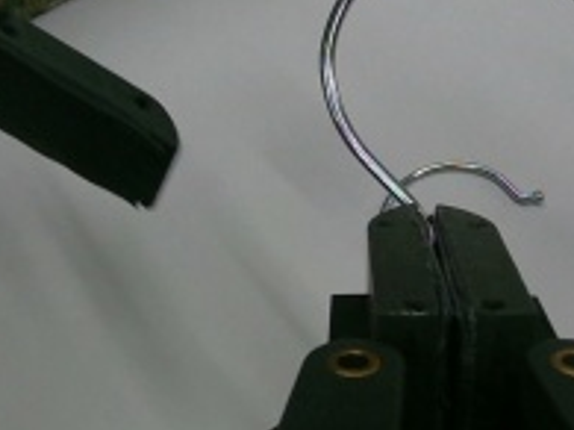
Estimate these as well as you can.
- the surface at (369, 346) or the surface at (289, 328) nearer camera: surface at (369, 346)
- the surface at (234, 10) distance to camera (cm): 27.8
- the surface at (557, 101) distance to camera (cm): 21.5
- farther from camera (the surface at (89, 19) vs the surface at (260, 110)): surface at (89, 19)
